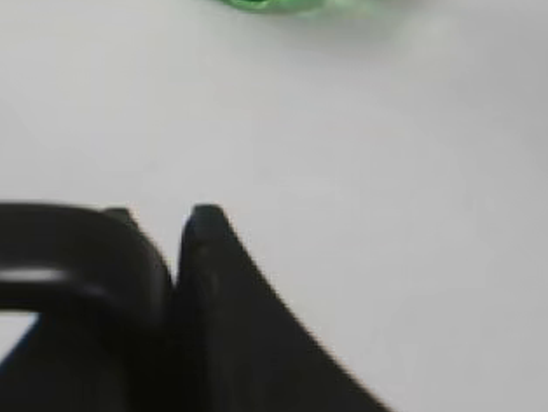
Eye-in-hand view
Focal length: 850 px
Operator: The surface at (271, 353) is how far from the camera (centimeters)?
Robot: 8.5 cm.
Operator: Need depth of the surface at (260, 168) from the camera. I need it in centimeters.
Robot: 22.7 cm.
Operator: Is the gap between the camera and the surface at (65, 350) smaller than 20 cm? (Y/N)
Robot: Y.
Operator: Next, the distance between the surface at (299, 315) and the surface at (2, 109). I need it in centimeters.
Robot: 10.5 cm.
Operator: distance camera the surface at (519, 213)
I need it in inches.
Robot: 8.9 in.
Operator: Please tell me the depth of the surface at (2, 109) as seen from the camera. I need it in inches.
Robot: 9.3 in.
